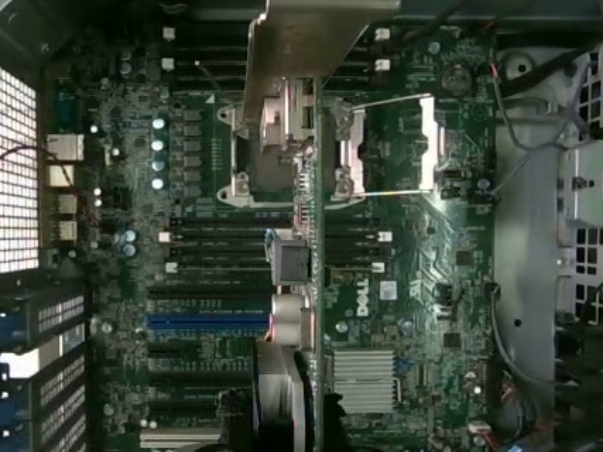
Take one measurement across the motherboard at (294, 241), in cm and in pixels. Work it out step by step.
Actual size ≈ 30.3 cm
Endpoints: (54, 241), (492, 241)
Apparent size = 492 − 54 = 438 px
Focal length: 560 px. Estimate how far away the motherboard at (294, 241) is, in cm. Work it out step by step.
Depth = focal length × actual size / apparent size = 560 × 30.3 / 438 = 38.7 cm
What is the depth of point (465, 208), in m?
0.389
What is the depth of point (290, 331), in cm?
14.7
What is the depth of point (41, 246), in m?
0.356
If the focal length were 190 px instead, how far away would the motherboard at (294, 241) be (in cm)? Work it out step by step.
Depth = focal length × actual size / apparent size = 190 × 30.3 / 438 = 13.1 cm
